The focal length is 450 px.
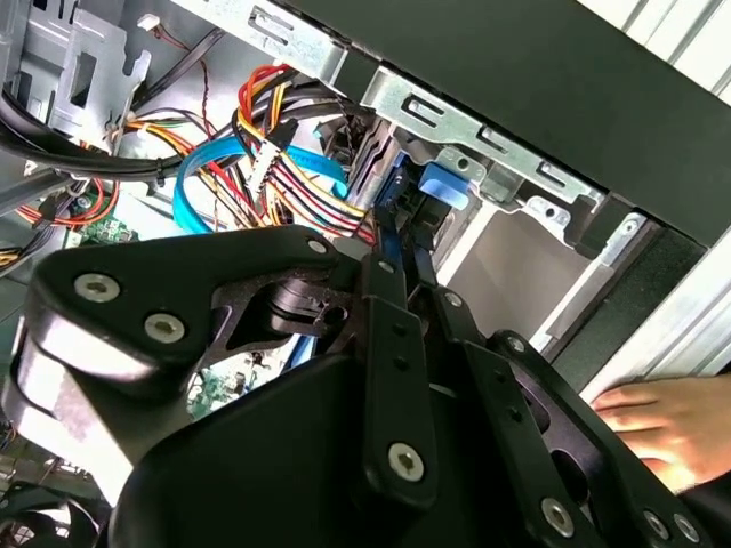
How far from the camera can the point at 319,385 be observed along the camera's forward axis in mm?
80

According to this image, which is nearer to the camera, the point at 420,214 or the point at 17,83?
the point at 420,214

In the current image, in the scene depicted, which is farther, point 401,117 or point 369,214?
point 369,214

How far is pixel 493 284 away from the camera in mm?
260

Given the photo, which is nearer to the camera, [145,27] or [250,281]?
[250,281]

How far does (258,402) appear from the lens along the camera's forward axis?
0.233 ft

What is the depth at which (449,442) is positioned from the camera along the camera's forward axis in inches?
3.18

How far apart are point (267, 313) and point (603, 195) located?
0.368ft

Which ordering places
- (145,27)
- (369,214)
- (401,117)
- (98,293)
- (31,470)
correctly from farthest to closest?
(31,470) > (145,27) > (369,214) > (401,117) > (98,293)

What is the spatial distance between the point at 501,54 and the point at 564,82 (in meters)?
0.020

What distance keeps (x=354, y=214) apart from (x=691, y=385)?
15.06 inches

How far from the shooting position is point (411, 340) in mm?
91

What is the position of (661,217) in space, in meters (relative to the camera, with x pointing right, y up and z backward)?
(0.095, 0.017, -0.142)

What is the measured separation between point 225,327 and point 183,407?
0.025 metres

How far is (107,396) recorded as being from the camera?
66 mm

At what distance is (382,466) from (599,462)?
0.177ft

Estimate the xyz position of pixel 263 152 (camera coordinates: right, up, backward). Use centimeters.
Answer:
(-3.3, 3.9, -14.6)

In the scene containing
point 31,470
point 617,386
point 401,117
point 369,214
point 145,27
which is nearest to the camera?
point 401,117

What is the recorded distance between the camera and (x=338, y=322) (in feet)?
0.378

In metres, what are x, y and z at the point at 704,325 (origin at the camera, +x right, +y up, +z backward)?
(0.284, -0.045, -0.374)

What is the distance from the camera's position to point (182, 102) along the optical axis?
28.0 centimetres

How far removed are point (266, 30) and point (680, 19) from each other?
283mm

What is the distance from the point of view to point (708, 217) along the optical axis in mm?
142
